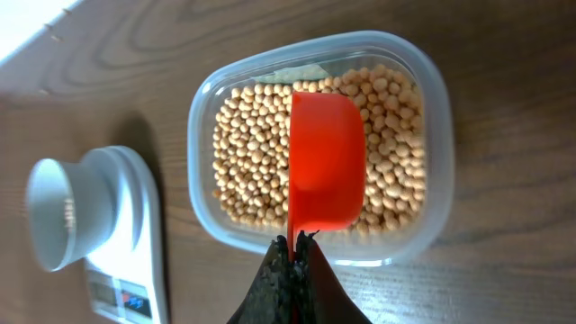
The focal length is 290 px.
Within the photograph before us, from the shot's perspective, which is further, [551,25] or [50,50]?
[50,50]

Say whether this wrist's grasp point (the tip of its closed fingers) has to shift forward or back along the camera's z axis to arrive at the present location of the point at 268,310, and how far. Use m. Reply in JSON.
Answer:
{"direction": "back", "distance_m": 0.034}

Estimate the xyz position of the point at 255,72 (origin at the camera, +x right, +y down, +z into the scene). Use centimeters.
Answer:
(-1.8, -5.4, 17.8)

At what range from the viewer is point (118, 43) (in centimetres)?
39.0

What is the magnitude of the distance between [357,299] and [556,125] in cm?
16.4

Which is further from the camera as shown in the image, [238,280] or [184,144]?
[184,144]

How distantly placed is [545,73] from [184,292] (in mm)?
357

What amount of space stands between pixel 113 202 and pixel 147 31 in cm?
20.8

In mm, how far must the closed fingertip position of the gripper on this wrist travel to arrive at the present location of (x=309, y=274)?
27

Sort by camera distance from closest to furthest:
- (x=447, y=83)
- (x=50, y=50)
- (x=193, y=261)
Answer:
(x=447, y=83), (x=193, y=261), (x=50, y=50)

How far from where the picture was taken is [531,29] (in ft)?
0.531

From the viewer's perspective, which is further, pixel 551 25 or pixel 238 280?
pixel 238 280

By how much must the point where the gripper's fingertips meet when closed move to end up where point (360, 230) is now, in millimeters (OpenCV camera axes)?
(42, 4, 66)

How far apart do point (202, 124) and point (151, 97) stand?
0.185 m

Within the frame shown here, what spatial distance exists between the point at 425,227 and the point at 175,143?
0.275m

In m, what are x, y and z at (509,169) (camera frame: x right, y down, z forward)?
(0.130, 0.005, 0.167)

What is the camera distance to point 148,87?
1.158 feet

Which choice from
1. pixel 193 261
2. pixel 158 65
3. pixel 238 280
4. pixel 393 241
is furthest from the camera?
pixel 158 65

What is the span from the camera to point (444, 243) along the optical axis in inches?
7.28

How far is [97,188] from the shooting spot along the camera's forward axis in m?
0.309

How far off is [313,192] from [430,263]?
14.0 centimetres

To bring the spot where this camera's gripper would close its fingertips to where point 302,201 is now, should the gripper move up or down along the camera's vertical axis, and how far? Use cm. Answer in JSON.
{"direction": "up", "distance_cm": 2.2}

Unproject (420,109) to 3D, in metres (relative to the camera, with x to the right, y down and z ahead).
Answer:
(0.067, -0.025, 0.144)

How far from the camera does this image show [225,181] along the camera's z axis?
20.5 centimetres

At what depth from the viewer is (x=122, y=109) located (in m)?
0.385

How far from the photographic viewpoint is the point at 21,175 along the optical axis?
594mm

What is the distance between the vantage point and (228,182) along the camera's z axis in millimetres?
205
